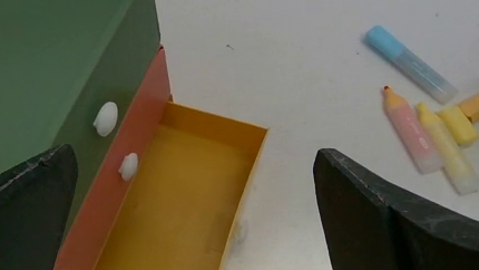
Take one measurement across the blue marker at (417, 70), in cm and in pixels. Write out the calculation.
Real span ~ 11.7 cm
Opposite edges: (368, 31), (452, 98)
Span in pixels = sqrt((452 - 368)**2 + (98 - 31)**2) = 107 px
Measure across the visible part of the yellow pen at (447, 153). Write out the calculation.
Real span ~ 10.2 cm
Opposite edges: (417, 104), (471, 192)
Span in pixels = sqrt((471 - 417)**2 + (192 - 104)**2) = 103 px
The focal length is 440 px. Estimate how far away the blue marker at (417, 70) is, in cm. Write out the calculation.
Depth = focal length * real span / span in pixels = 440 * 11.7 / 107 = 48.1 cm
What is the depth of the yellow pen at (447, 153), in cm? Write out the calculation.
Depth = focal length * real span / span in pixels = 440 * 10.2 / 103 = 43.6 cm
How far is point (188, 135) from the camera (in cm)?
46.1
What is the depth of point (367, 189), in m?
0.102
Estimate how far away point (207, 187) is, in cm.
43.5
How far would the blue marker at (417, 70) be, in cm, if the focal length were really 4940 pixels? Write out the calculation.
Depth = focal length * real span / span in pixels = 4940 * 11.7 / 107 = 540.2 cm
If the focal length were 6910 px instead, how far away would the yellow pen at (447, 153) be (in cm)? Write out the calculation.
Depth = focal length * real span / span in pixels = 6910 * 10.2 / 103 = 684.3 cm
